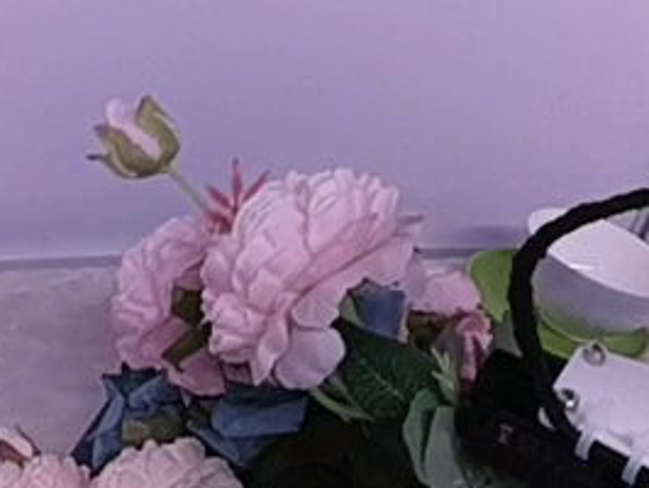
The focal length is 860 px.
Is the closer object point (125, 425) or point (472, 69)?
point (125, 425)

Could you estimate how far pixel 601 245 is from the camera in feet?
2.037

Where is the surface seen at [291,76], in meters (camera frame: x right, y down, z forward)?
(-0.022, -0.114, 0.582)

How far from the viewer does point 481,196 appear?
0.713 metres

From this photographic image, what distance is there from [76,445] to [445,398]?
22.6 cm

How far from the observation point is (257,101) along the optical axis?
22.91 inches

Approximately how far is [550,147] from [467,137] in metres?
0.090

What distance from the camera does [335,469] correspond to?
1.104 ft

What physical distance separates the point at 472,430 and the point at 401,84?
421 mm

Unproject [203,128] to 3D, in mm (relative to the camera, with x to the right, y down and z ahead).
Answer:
(-80, -78, 574)

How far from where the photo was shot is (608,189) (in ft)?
2.556

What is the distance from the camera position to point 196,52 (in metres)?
0.544

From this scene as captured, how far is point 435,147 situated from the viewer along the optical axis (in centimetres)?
66.7

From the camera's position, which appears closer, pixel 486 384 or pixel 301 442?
pixel 486 384

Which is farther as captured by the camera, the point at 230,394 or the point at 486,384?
the point at 230,394

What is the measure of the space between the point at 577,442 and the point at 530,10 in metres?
0.487

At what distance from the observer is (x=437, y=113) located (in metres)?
0.651

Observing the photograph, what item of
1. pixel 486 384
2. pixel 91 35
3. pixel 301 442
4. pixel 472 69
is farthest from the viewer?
pixel 472 69

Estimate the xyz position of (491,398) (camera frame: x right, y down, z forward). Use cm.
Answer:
(4.7, 4.3, 23.8)

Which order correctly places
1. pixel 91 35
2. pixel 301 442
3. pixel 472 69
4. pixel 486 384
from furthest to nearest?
1. pixel 472 69
2. pixel 91 35
3. pixel 301 442
4. pixel 486 384

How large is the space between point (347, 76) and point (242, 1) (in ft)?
0.324

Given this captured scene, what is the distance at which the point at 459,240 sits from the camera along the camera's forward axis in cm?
72.8

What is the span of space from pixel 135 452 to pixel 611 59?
54.3cm
